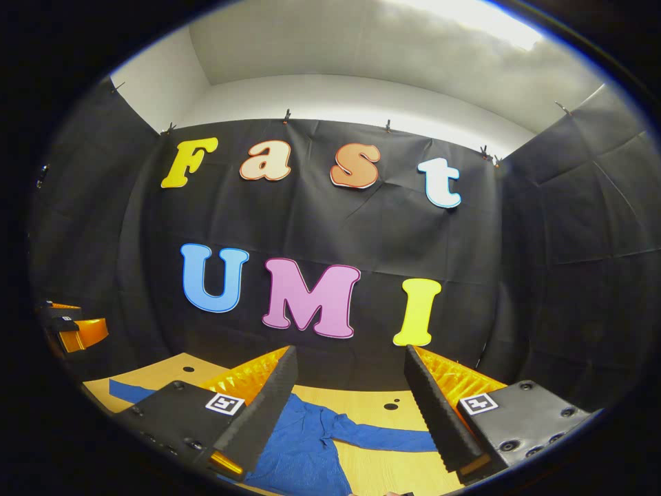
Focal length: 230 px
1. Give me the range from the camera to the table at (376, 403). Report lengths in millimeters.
661 millimeters.
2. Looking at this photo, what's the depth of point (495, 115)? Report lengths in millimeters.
1590 millimeters.
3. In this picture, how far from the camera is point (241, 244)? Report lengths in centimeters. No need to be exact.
86 centimeters.
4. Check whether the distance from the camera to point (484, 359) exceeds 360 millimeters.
Yes.
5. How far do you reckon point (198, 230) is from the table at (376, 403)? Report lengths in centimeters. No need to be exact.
112 centimeters.
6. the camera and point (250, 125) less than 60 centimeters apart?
No.
